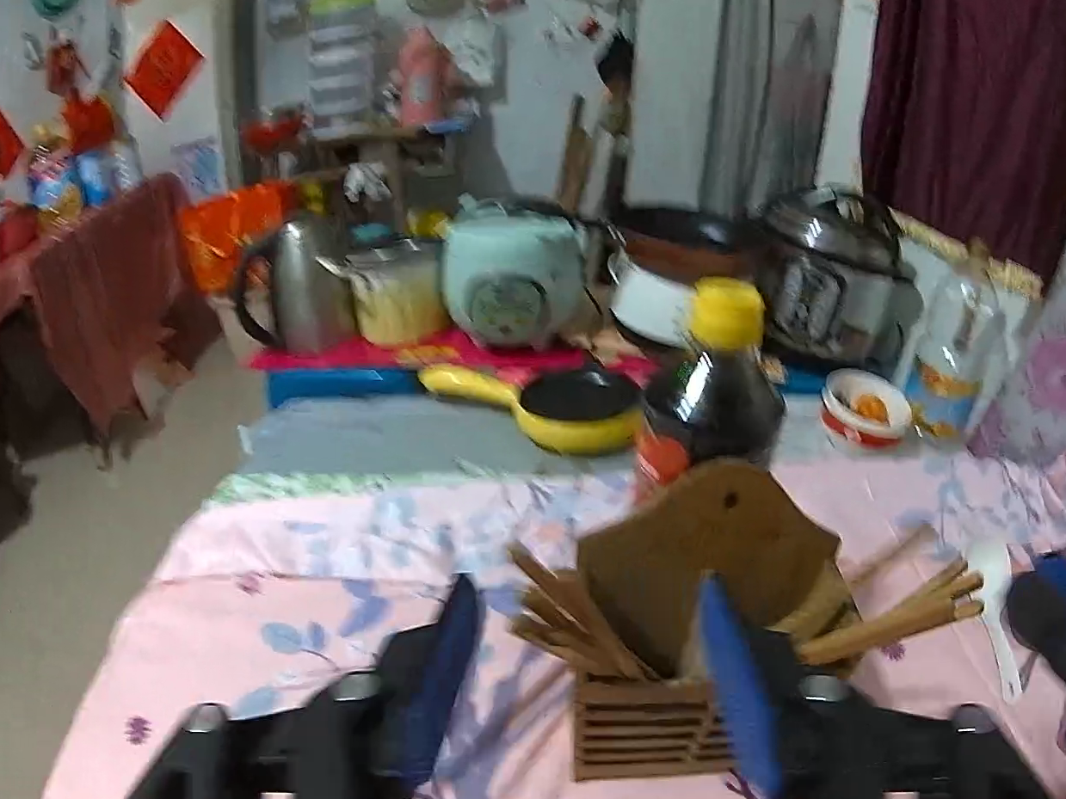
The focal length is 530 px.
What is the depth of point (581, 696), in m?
0.23
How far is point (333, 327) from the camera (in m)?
0.79
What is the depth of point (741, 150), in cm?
176.5
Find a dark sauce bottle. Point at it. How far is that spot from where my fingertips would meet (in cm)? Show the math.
Where the fingertips would meet: pixel (591, 591), depth ≈ 13.1 cm
Dark sauce bottle: pixel (716, 405), depth ≈ 24.6 cm
Ahead = object depth − fingertip depth = 24.6 − 13.1 = 11.5 cm
Right of the fingertips ≈ 5.9 cm
Down from the fingertips ≈ -5.7 cm
Straight-line distance = √(ahead² + right² + down²) = √(11.5² + 5.9² + (-5.7)²) = 14.1 cm
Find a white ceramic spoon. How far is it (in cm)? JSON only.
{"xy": [988, 556], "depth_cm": 41.4}
